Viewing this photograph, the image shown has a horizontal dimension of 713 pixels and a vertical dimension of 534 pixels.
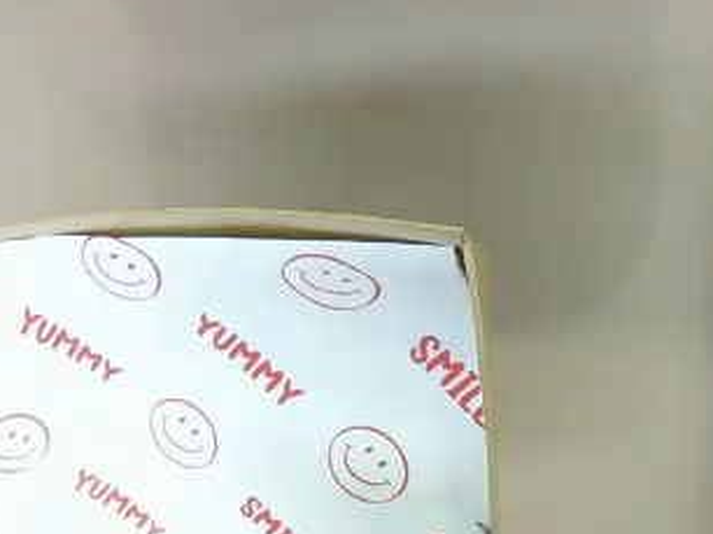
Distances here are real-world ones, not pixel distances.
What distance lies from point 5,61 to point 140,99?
0.080 meters

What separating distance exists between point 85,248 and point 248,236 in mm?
31

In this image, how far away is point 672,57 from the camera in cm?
32.0

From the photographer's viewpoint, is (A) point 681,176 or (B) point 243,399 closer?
(B) point 243,399

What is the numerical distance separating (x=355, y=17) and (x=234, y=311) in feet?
0.750

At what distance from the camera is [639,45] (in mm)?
323

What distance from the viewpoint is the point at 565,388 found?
35.1 cm

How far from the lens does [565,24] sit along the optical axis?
328 millimetres

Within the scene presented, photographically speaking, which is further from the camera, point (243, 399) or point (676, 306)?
point (676, 306)

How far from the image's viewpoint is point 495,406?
360mm

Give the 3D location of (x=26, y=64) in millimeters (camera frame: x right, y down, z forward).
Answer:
(-160, -99, 382)

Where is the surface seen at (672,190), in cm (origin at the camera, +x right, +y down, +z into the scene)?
(12.8, -3.4, 32.9)

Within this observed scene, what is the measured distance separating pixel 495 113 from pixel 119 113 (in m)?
0.168

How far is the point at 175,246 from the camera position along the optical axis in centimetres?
14.4

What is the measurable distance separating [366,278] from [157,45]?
26.5 cm

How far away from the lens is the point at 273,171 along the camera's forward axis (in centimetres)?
36.4

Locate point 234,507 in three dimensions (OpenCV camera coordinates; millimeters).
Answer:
(-25, 47, 164)

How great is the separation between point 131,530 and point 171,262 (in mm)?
64

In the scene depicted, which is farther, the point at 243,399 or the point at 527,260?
the point at 527,260

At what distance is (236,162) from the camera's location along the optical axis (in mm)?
367

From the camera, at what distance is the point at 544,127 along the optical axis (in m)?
0.336
